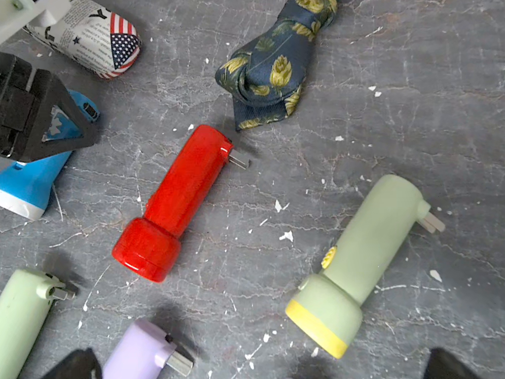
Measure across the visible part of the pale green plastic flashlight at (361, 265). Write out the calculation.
Physical size: about 11.7 cm
Opposite edges: (307, 334), (420, 192)
Size in pixels = sqrt((420 - 307)^2 + (334 - 192)^2) = 181 px
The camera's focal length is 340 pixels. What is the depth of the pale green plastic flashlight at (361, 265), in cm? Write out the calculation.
Depth = focal length * physical size / size in pixels = 340 * 11.7 / 181 = 22.0 cm
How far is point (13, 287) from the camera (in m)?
0.265
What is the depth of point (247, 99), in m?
0.291
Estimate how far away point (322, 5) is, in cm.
29.4
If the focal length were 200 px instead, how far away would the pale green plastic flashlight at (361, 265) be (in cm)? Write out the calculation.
Depth = focal length * physical size / size in pixels = 200 * 11.7 / 181 = 12.9 cm
